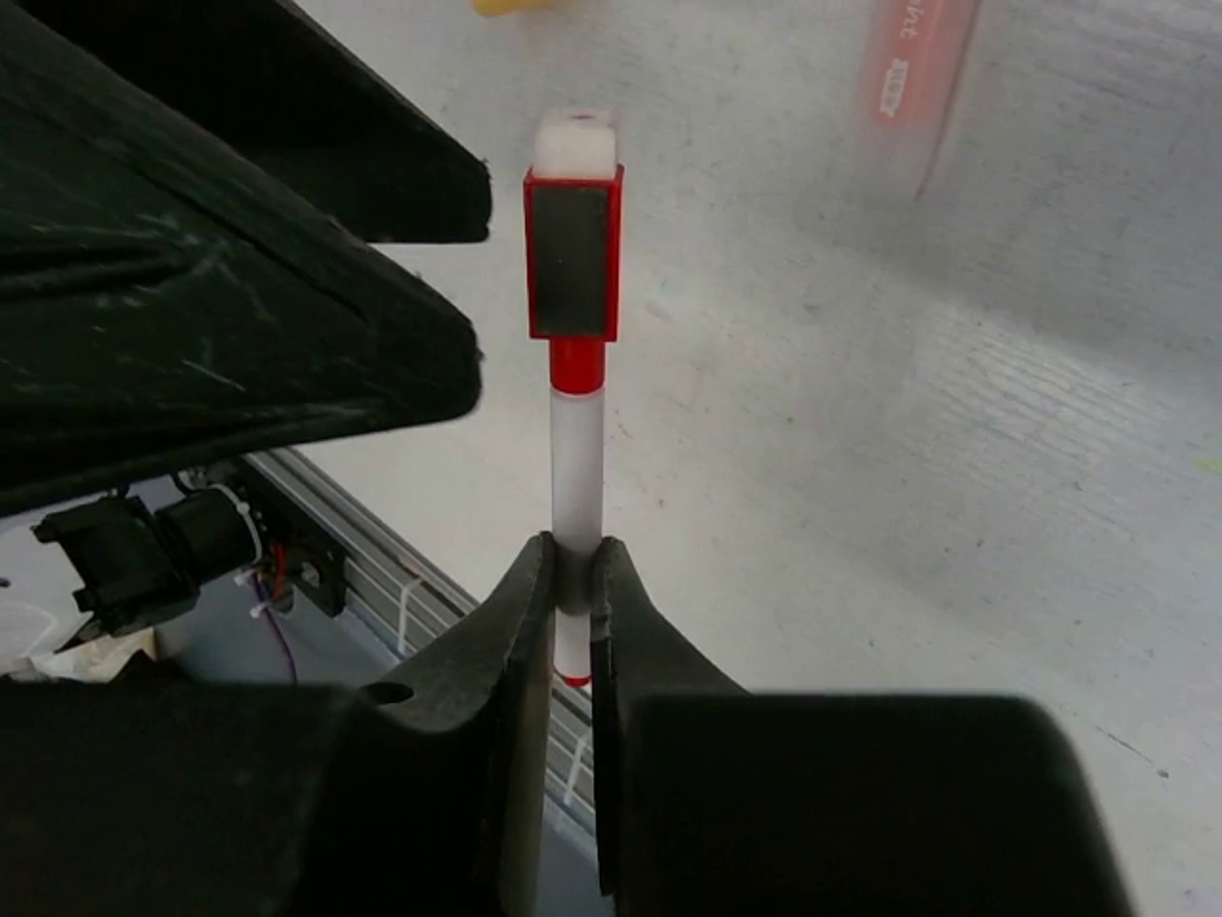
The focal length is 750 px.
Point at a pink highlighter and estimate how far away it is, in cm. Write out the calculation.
Pixel: (919, 37)
Edges: (862, 79), (949, 102)
Size in the image = sqrt((949 - 862)^2 + (102 - 79)^2) = 90 px
True size: about 2.2 cm
Depth = focal length * true size / size in the image = 750 * 2.2 / 90 = 18.3 cm
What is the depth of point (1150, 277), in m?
0.18
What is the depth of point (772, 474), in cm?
26.9
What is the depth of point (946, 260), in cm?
20.7
